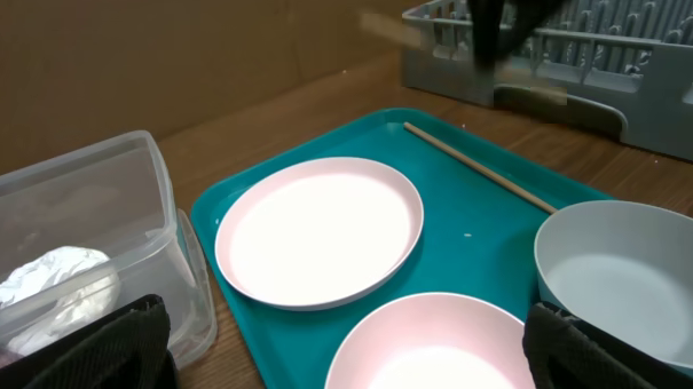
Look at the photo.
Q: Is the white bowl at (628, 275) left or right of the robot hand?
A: right
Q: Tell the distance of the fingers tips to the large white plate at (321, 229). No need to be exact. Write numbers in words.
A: twenty-five centimetres
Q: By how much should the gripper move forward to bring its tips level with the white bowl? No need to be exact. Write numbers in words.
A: fourteen centimetres
